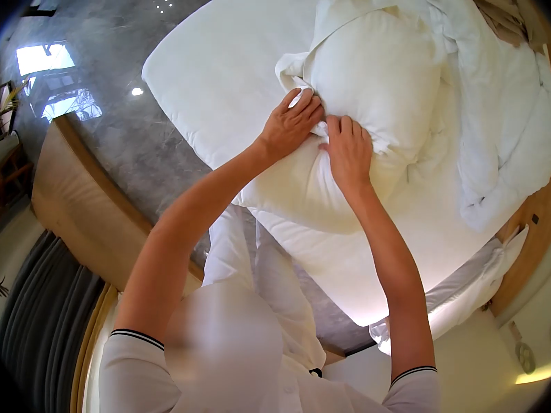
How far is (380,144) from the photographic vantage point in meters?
0.367

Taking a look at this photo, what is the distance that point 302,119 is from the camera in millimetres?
393

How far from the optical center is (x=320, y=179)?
456 millimetres

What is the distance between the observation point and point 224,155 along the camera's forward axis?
53.3cm

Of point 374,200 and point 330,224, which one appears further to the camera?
point 330,224

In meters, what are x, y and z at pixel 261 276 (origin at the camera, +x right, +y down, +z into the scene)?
(-0.051, 0.255, 0.741)

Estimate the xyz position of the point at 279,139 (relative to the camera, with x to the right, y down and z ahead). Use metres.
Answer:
(0.007, -0.134, 0.406)

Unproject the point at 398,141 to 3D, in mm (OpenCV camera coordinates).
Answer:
(242, -128, 350)

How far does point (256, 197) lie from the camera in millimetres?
475

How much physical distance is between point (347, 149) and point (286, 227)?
0.351 meters

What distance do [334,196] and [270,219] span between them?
0.237m

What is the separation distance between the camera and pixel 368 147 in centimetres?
37.2

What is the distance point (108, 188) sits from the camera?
3.455ft

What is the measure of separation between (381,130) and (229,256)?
0.527 metres

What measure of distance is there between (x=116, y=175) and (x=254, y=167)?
4.018ft

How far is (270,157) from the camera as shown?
0.410m

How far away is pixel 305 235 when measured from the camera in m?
0.682

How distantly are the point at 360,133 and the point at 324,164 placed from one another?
0.114 meters

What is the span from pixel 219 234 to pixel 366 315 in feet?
3.499
